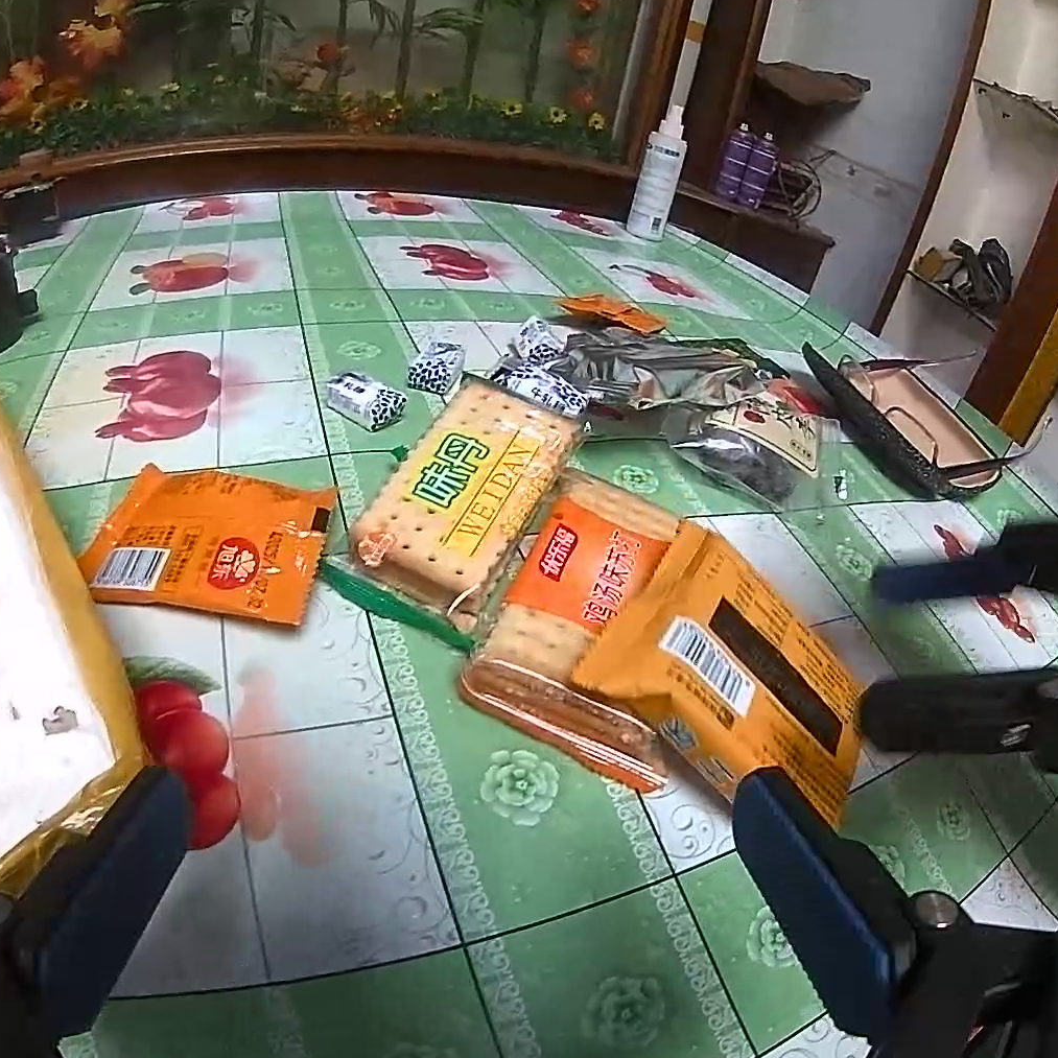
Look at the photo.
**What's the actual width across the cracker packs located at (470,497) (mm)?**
That'd be about 47 mm.

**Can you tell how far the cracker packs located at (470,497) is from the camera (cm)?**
Approximately 21.1 cm.

